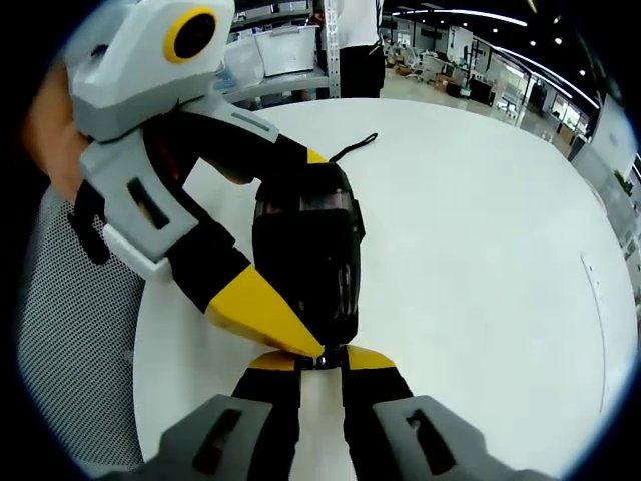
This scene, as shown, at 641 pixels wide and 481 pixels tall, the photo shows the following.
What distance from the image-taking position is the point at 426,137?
0.26m

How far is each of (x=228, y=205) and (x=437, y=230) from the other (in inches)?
8.05

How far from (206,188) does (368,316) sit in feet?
0.74

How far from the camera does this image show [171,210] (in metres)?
0.06

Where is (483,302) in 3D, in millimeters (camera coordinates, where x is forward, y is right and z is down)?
(130, 127, 43)

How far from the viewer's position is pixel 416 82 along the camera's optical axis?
10.188 ft

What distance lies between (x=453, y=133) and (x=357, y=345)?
36.9cm

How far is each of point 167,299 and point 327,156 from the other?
229mm

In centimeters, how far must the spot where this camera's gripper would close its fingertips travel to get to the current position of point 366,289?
4.7

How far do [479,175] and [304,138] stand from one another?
246 mm

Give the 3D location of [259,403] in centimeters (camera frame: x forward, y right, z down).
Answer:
(5.7, -2.2, 5.4)

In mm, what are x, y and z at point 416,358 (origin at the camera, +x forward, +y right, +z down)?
(116, 61, 72)

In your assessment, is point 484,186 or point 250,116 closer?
point 250,116

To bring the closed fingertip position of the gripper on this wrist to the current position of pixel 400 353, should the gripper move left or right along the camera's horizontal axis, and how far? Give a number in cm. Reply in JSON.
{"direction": "right", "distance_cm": 4.6}

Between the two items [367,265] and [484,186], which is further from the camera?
[484,186]

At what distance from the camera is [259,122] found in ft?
0.37

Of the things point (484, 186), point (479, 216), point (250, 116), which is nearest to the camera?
point (250, 116)

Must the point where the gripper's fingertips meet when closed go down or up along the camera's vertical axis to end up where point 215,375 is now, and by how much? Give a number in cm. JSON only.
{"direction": "down", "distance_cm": 2.7}

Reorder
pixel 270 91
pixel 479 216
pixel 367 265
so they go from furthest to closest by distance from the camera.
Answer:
pixel 270 91
pixel 479 216
pixel 367 265

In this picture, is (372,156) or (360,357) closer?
(360,357)

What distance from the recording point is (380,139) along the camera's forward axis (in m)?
0.26

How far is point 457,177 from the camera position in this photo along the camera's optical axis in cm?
21.1

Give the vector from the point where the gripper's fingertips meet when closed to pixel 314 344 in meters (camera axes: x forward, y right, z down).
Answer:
(-0.048, -0.007, -0.024)

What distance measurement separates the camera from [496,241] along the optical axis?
15.9cm

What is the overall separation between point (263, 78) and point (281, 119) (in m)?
0.76

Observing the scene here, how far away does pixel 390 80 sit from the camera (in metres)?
3.03

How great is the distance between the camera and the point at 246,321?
0.06 meters
